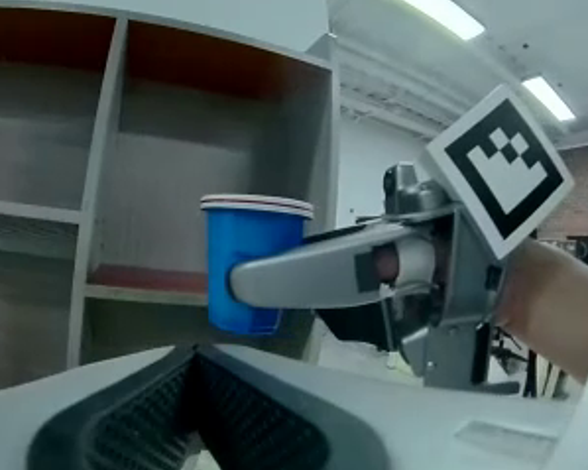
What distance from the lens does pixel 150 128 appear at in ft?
1.145

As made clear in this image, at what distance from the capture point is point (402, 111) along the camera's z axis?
3.875m

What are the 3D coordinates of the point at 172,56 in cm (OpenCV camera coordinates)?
(-13.0, -21.4, 29.3)

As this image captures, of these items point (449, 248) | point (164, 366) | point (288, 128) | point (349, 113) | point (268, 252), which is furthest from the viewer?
point (349, 113)

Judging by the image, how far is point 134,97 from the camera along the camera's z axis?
33.4 cm

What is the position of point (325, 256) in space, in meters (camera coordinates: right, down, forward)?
(0.016, 0.011, 0.156)

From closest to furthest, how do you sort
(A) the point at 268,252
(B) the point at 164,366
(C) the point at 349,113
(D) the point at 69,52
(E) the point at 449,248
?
(B) the point at 164,366 < (E) the point at 449,248 < (A) the point at 268,252 < (D) the point at 69,52 < (C) the point at 349,113

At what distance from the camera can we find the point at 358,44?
8.315ft

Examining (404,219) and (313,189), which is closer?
(404,219)

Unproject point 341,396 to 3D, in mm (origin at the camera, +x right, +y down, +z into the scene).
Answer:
(15, 43, 80)

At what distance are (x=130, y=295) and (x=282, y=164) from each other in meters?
0.289

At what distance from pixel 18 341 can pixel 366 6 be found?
278.9 centimetres

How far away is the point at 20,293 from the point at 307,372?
37.6 centimetres

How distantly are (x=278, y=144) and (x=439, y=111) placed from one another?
4207 mm

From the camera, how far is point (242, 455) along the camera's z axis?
85 mm

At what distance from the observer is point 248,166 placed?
424 mm

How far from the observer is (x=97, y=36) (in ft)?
0.759

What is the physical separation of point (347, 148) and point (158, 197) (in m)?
3.684

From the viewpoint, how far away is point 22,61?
0.240m

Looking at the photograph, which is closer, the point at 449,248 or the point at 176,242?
the point at 449,248

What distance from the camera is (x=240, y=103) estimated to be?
0.414m

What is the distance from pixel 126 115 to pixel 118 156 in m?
0.060

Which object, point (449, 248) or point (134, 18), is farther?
point (134, 18)
